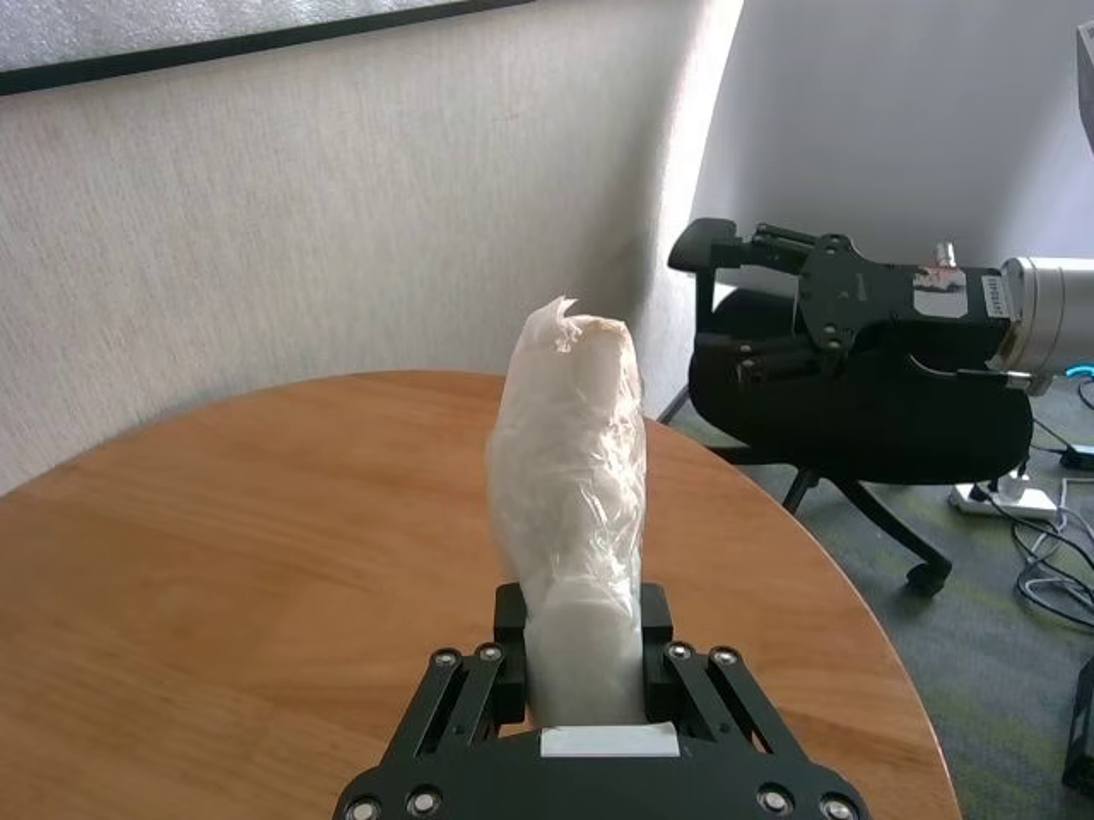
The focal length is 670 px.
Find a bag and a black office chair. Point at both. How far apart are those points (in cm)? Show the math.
Bag: pixel (573, 463), depth ≈ 16.8 cm
Black office chair: pixel (889, 429), depth ≈ 99.9 cm
Offset across the image ≈ 51.6 cm
Depth offset = 99.9 − 16.8 = 83.1 cm
Straight-line distance = √(offset across the image² + depth offset²) = √(51.6² + 83.1²) = 97.8 cm
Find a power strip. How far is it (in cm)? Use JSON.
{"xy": [1011, 501], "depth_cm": 145.0}
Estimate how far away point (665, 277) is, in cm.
143.0
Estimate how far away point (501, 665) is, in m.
0.14
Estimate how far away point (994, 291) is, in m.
0.34
